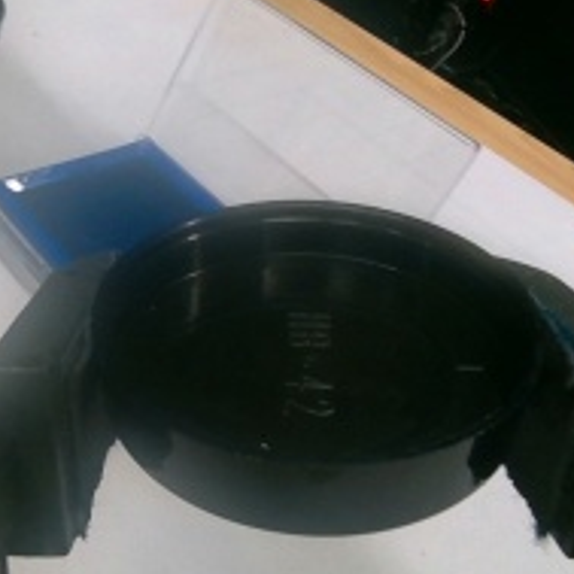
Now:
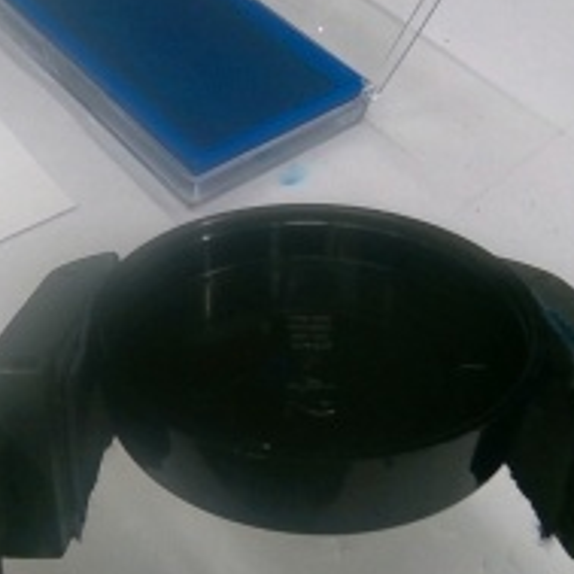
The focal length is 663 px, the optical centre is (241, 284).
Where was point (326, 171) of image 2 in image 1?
hidden
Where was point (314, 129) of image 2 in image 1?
hidden
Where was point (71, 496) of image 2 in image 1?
on the gripper
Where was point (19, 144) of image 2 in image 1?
hidden
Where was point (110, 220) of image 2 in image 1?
hidden
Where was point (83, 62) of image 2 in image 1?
hidden
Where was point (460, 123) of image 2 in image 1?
hidden
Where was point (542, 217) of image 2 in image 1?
hidden
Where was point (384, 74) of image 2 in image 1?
hidden
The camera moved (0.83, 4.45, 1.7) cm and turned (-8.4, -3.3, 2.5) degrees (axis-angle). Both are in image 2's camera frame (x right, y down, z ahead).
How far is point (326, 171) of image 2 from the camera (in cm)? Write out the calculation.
Match in image 1: hidden, so can't triangulate
Estimated depth ≈ 23.4 cm
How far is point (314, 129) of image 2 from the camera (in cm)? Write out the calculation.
Match in image 1: hidden, so can't triangulate
Estimated depth ≈ 23.3 cm
